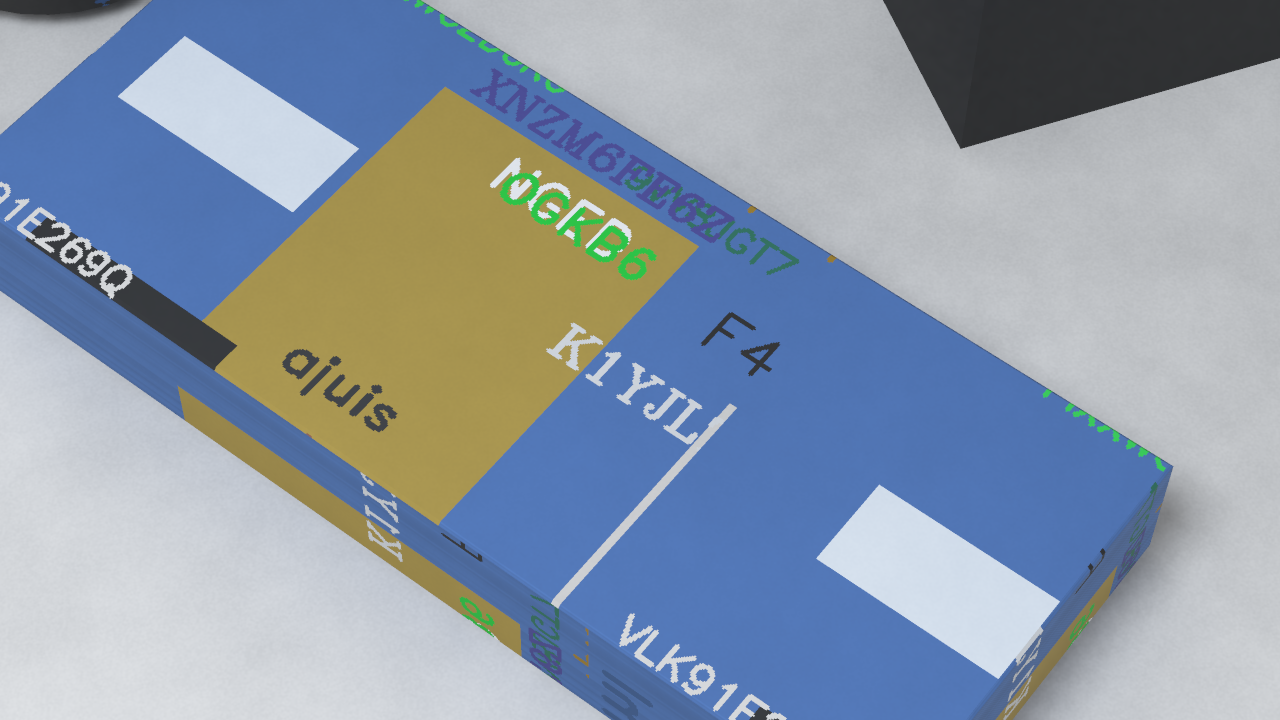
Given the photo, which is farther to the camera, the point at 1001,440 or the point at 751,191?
the point at 751,191

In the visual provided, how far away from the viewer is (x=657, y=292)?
65.3 cm

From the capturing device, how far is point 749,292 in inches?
25.73

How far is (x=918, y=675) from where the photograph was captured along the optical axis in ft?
1.98

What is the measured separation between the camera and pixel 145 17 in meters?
0.69

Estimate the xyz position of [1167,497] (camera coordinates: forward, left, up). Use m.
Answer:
(0.666, -0.116, -0.030)

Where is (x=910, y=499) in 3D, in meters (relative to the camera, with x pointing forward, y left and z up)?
(0.625, -0.056, -0.029)

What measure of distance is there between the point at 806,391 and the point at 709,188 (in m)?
0.06

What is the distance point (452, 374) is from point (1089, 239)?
6.31 inches

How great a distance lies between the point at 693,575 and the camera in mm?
615

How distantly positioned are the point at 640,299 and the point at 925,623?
0.10 metres

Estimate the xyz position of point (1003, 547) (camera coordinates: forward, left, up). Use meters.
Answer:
(0.619, -0.074, -0.038)

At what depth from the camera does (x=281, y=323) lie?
64.8 centimetres

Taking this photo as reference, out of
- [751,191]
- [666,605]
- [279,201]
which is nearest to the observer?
[666,605]

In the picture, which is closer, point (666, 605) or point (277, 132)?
point (666, 605)

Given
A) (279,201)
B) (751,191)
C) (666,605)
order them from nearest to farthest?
(666,605) → (279,201) → (751,191)

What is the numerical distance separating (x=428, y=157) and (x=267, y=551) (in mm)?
94

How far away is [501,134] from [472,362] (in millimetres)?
61

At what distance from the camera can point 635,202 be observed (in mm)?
666

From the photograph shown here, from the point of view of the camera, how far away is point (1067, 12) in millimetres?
689

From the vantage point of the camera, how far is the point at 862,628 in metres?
0.61

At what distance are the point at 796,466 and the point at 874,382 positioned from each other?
27 mm

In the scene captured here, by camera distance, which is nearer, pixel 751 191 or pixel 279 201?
pixel 279 201
